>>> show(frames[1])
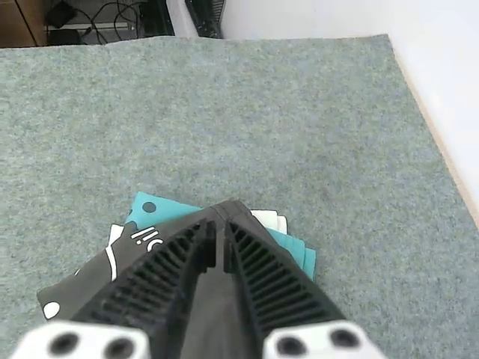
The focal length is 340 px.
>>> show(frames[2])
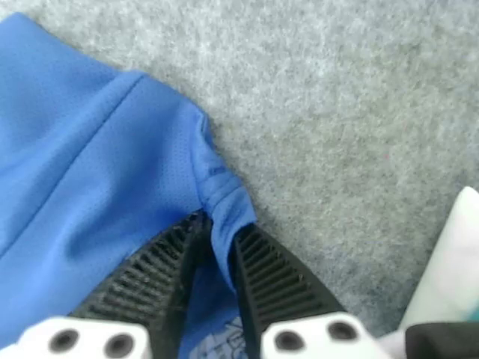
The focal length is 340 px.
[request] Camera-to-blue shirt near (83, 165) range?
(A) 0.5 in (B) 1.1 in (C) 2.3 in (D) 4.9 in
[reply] D
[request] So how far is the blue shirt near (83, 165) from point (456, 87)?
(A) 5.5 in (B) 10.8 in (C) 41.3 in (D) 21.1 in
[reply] A
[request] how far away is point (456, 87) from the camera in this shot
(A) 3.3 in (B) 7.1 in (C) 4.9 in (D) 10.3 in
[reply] C
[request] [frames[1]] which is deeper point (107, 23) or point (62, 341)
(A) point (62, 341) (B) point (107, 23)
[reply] B
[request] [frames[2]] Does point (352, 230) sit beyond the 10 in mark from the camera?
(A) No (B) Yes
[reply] A
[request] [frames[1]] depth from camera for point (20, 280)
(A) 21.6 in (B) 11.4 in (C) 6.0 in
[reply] B
